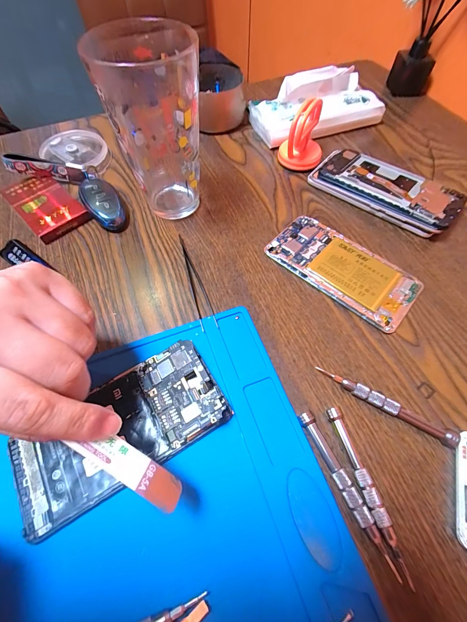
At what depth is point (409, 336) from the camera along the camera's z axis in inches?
9.74

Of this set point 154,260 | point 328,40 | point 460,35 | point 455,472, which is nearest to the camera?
point 455,472

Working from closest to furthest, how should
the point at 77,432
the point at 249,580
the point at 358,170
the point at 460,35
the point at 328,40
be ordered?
the point at 77,432
the point at 249,580
the point at 358,170
the point at 460,35
the point at 328,40

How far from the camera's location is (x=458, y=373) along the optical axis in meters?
0.232

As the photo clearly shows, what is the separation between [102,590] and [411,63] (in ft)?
2.237

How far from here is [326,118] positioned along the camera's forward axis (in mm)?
379

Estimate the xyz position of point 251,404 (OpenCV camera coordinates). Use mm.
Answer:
(14, 72, 218)

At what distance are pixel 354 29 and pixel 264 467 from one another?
1818 mm

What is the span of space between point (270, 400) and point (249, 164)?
11.88 inches

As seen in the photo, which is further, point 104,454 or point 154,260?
point 154,260

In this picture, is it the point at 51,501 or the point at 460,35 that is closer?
the point at 51,501

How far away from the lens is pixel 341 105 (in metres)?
0.382

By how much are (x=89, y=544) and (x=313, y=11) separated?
176.2 cm

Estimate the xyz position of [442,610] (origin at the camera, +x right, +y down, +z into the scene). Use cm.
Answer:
(12.0, 17.3, 16.4)

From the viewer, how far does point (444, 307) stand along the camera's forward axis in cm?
26.2

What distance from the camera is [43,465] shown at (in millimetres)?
197

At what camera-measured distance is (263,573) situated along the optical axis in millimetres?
171

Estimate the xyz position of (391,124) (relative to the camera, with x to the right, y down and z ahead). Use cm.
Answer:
(22.9, -27.1, 41.3)

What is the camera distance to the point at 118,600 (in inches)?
6.45

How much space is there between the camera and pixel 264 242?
0.301 meters

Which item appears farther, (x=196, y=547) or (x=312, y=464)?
(x=312, y=464)

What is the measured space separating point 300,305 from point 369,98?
13.26 inches

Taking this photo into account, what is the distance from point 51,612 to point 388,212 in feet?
1.357
